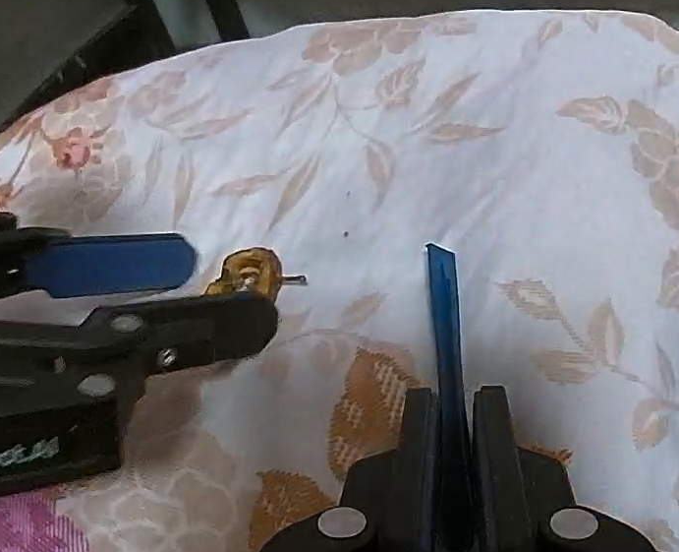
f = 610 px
Q: The surface at (648, 145) from the thin blue strip seen at (444, 341), distance, in mm? Roughly is fine. Number only.
A: 92
Q: How far into the scene is the quilt seen at (550, 184), counting from the camera, in mm? Roughly is fine. Number only.
A: 156
Q: Depth reading at the thin blue strip seen at (444, 341), in mm? Roughly is fine. Number only.
A: 135
Q: distance the surface at (624, 199) and the quilt seen at (550, 184)
(in mm) Roughly is fine. Number only.
A: 21
Q: Depth estimate for the surface at (419, 102), please. (in mm) Roughly is fine. Number only.
A: 199
Q: Next, the distance between the surface at (176, 257) and the surface at (559, 129). (in mm) Roughly is fine. Number only.
A: 126
